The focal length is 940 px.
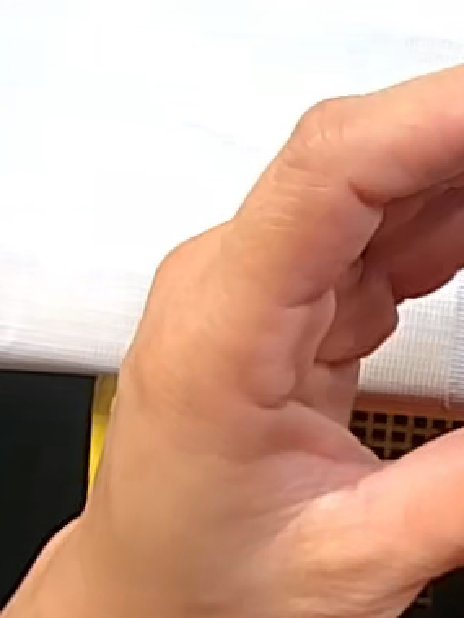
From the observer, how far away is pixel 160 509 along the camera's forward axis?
15.5cm

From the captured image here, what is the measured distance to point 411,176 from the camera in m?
0.12

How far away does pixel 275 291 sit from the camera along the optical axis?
13.6 cm

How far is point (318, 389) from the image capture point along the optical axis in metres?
0.18

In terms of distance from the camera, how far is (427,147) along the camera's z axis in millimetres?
123

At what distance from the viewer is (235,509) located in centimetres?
15.2

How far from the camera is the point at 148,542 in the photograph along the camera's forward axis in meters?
0.16

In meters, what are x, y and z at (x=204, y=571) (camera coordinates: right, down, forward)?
(-0.004, 0.040, 0.158)

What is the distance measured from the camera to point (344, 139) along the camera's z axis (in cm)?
12.4

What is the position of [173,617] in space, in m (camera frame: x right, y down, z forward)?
(-0.008, 0.048, 0.164)

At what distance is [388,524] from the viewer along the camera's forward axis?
14.9cm

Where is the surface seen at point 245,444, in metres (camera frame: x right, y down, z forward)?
(0.002, 0.020, 0.147)
